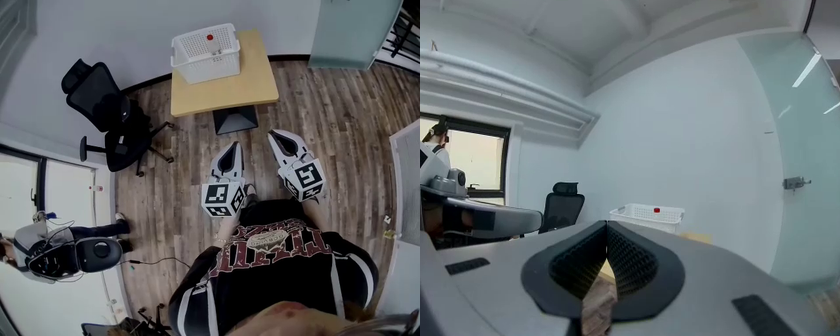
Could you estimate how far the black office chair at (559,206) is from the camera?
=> 1.43m.
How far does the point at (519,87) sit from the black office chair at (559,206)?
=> 1.40m.
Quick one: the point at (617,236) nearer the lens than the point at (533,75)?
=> Yep.
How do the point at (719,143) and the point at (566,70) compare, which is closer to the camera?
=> The point at (719,143).
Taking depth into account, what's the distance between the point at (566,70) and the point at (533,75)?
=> 0.67m.
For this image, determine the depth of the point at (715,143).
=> 1.12m.
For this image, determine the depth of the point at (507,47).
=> 0.92m.
